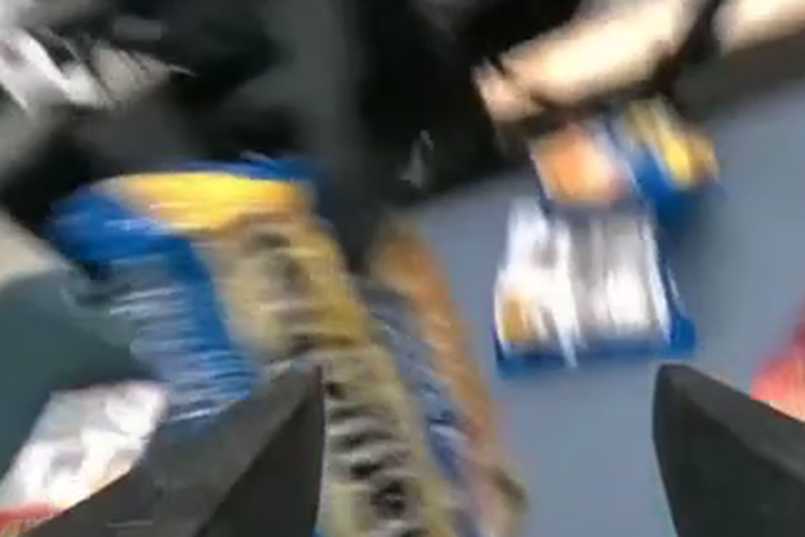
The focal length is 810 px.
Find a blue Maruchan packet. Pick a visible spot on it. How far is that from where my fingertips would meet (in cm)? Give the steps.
Where the fingertips would meet: at (492, 398), depth ≈ 11.0 cm
Blue Maruchan packet: at (586, 285), depth ≈ 47.5 cm
Ahead = object depth − fingertip depth = 47.5 − 11.0 = 36.5 cm
Right of the fingertips ≈ 8.9 cm
Down from the fingertips ≈ -0.2 cm
Total distance = √(ahead² + right² + down²) = √(36.5² + 8.9² + (-0.2)²) = 37.6 cm
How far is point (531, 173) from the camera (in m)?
0.621
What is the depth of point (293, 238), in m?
0.152
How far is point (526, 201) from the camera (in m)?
0.600
